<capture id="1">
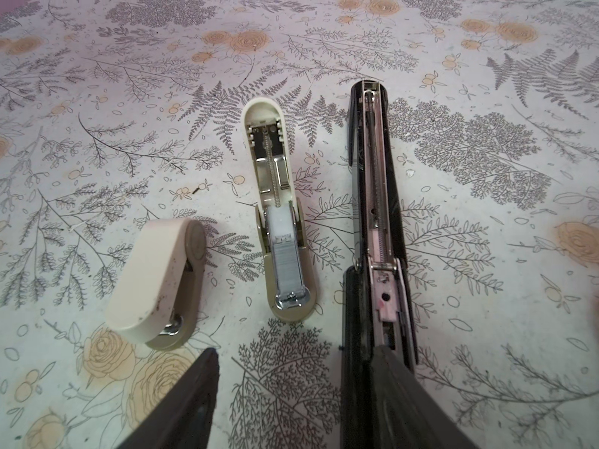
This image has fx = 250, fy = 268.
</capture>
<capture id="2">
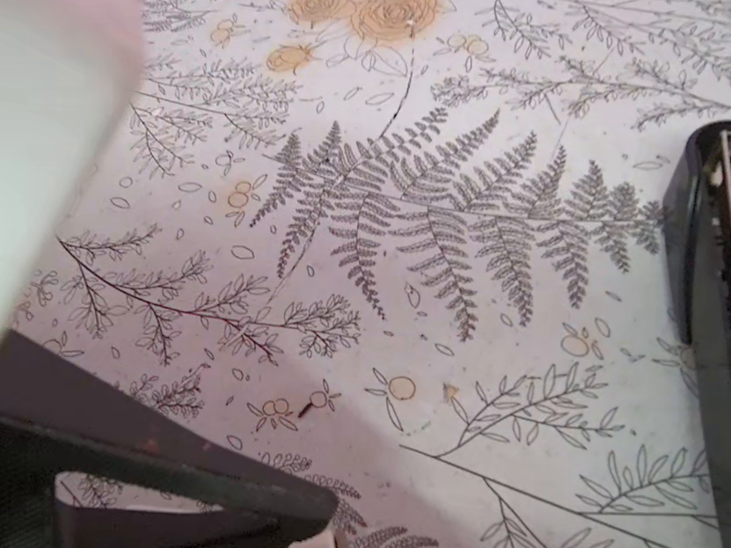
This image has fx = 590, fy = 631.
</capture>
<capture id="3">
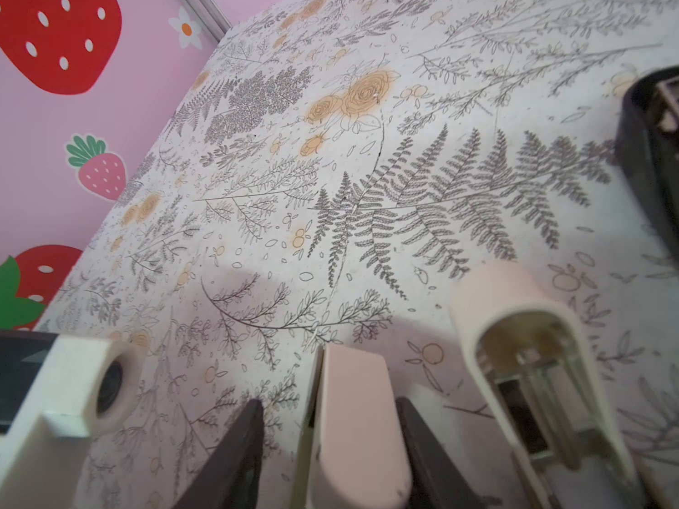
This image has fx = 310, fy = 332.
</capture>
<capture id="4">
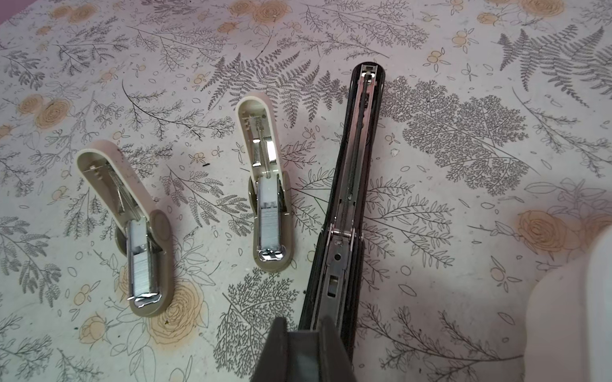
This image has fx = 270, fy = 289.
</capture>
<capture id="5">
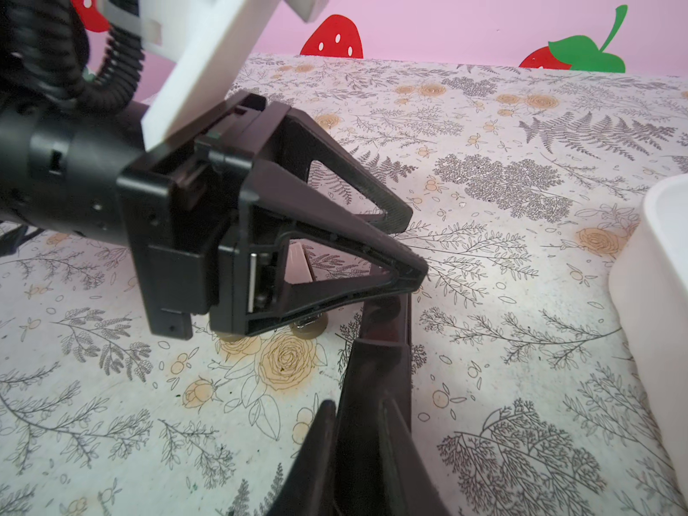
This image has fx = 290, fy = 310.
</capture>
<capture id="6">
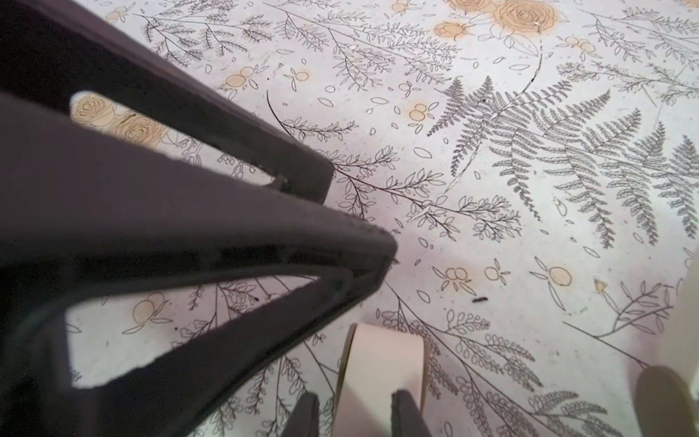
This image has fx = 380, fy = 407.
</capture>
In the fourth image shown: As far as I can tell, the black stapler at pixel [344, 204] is 17.3 cm from the camera.
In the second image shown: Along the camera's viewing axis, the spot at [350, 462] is 18.1 cm out.
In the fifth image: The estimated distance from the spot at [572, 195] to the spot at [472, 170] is 9.1 cm.
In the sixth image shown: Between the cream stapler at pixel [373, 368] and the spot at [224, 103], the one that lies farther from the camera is the cream stapler at pixel [373, 368].
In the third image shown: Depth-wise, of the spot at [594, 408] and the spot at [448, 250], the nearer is the spot at [594, 408].
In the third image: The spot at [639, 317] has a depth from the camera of 10.5 cm.
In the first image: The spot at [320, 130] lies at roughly 21.0 cm from the camera.
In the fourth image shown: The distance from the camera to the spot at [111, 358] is 17.7 cm.
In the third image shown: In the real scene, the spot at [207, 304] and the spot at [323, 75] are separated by 21.6 cm, point to point.
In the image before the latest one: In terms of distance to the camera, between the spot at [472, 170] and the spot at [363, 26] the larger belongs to the spot at [363, 26].
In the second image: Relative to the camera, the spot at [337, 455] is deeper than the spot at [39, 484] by 8.6 cm.
